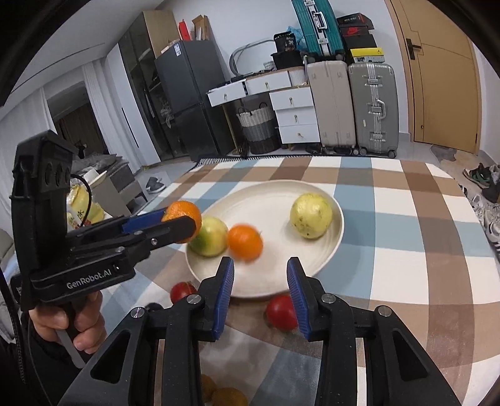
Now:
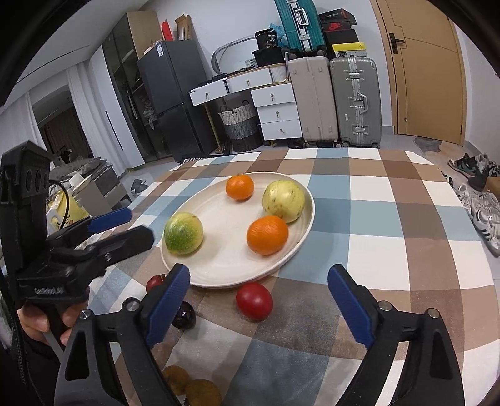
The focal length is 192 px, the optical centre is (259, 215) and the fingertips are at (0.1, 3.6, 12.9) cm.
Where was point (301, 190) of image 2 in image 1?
[329, 206]
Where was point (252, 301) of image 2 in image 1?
[283, 312]
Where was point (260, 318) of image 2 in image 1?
[288, 329]
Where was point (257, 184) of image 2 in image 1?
[283, 192]
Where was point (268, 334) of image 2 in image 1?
[296, 345]
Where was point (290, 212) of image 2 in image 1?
[317, 230]
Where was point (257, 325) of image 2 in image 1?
[285, 335]
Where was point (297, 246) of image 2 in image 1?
[328, 260]
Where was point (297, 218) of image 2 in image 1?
[324, 231]
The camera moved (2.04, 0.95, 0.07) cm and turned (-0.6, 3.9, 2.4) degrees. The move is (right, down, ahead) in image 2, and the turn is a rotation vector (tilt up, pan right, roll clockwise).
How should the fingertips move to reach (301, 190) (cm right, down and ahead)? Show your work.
Match in image 1: (329, 206)
Lens distortion: too large to triangulate
Depth ≈ 22.6 cm
Right of the camera ≈ 5.1 cm
Down from the camera ≈ -3.0 cm
From the fingertips = (right, down, depth) − fingertips = (5.1, -3.0, 22.6) − (0.1, 3.6, 12.9) = (5.0, -6.6, 9.7) cm
Between the fingers? no
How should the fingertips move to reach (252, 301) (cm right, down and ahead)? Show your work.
Match in image 1: (283, 312)
Lens distortion: too large to triangulate
Depth ≈ 15.0 cm
Right of the camera ≈ -0.5 cm
Down from the camera ≈ 7.2 cm
From the fingertips = (right, down, depth) − fingertips = (-0.5, 7.2, 15.0) − (0.1, 3.6, 12.9) = (-0.6, 3.6, 2.1) cm
Between the fingers? no
